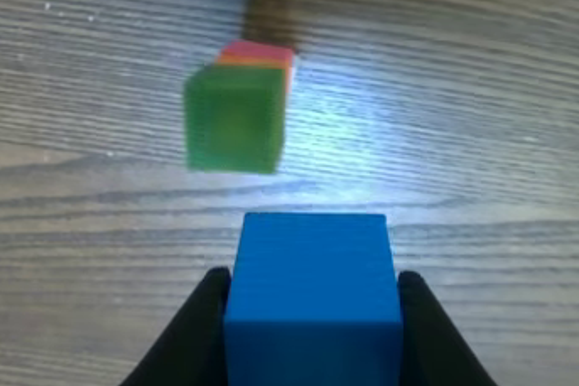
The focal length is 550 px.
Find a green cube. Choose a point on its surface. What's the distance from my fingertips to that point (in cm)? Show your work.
Where the fingertips would meet: pixel (311, 301), depth ≈ 9.9 cm
Green cube: pixel (235, 93), depth ≈ 15.6 cm
Ahead = object depth − fingertip depth = 15.6 − 9.9 = 5.7 cm
Right of the fingertips ≈ -2.1 cm
Down from the fingertips ≈ -4.1 cm
Straight-line distance = √(ahead² + right² + down²) = √(5.7² + (-2.1)² + (-4.1)²) = 7.3 cm
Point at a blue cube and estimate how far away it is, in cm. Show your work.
Pixel: (314, 314)
Opposite edges: (225, 321), (400, 321)
Size in pixels = 400 − 225 = 175 px
Physical size ≈ 2.5 cm
Distance from the camera = focal length × physical size ÷ size in pixels = 550 × 2.5 ÷ 175 = 7.9 cm
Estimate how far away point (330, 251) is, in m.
0.090
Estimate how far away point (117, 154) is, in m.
0.267
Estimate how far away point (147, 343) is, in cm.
29.8
